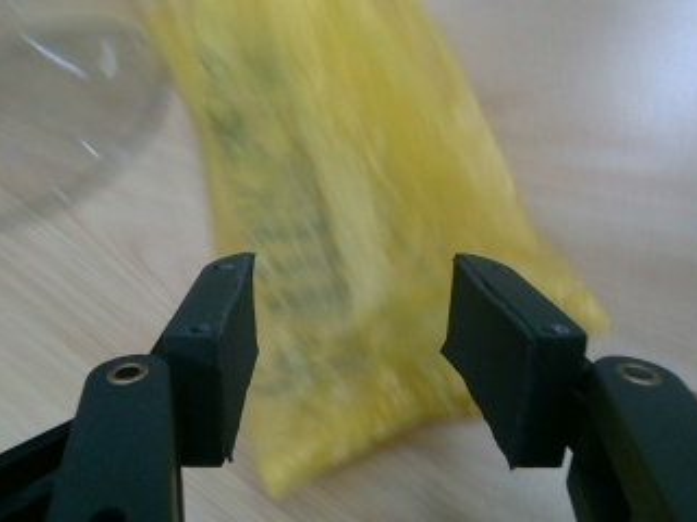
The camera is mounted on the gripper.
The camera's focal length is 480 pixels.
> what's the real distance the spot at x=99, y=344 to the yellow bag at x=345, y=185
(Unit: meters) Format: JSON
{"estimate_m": 0.105}
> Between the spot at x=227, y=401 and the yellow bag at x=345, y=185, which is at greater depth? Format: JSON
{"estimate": "yellow bag at x=345, y=185"}
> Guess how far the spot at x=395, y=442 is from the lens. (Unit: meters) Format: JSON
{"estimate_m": 0.137}
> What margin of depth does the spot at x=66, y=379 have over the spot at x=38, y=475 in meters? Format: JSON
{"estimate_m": 0.094}
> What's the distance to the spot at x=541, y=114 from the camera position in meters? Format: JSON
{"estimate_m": 0.195}
